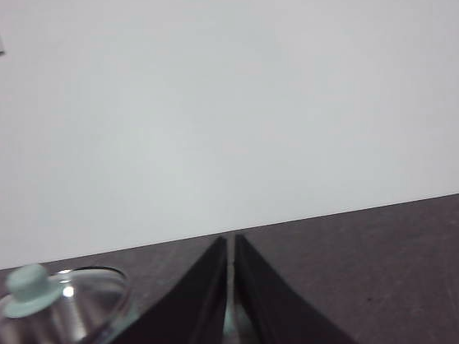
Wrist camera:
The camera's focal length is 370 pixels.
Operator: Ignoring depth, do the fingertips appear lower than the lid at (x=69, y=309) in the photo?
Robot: no
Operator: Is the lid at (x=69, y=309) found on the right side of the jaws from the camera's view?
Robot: no
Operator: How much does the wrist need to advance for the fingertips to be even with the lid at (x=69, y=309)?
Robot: approx. 171 mm
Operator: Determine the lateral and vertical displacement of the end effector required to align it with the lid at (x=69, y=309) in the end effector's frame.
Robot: left by 149 mm; down by 185 mm
